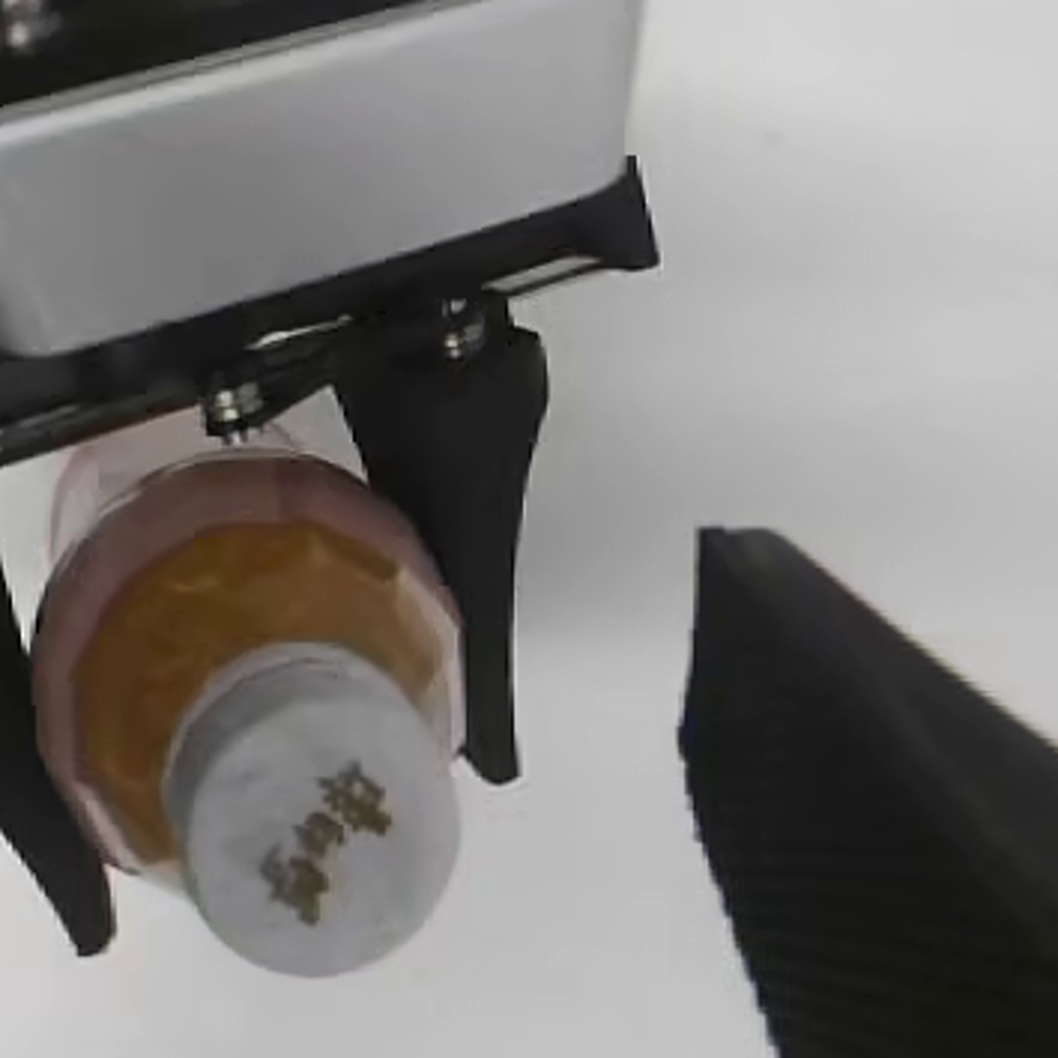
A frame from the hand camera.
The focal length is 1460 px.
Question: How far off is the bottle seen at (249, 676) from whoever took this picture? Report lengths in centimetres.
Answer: Around 16.4 cm

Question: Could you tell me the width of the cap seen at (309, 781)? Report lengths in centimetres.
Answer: Around 2.9 cm

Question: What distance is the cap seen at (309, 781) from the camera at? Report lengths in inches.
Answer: Around 5.9 in

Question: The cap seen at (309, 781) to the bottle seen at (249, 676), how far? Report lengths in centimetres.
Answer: Around 1.7 cm

